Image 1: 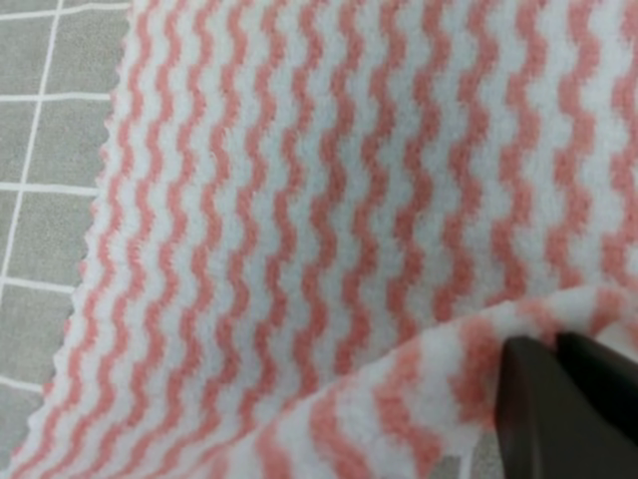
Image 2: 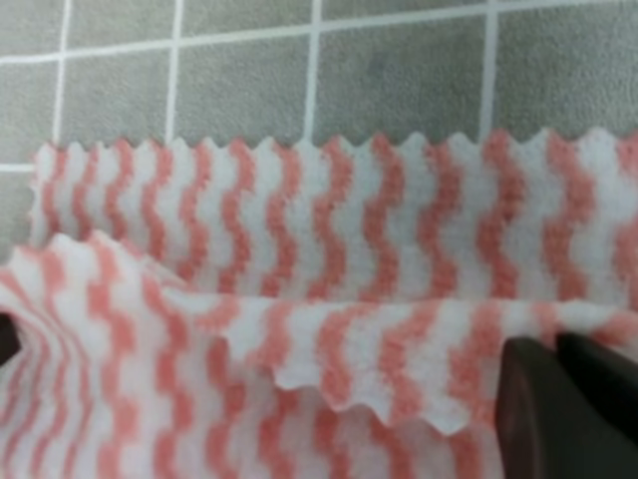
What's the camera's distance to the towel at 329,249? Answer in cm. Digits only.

15.8

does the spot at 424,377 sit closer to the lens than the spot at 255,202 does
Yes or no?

Yes

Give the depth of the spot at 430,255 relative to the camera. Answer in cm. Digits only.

14.7

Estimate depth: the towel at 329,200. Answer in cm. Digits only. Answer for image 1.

19.5

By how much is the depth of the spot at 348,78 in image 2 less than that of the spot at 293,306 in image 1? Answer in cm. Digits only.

3.4

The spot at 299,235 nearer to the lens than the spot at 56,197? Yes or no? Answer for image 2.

Yes

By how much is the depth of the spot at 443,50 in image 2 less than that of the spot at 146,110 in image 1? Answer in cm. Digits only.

7.8

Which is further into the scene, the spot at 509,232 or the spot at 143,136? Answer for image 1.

spot at 143,136

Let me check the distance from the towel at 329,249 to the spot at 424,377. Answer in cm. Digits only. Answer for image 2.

4.6

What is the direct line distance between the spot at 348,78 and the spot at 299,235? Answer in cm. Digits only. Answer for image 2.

4.3

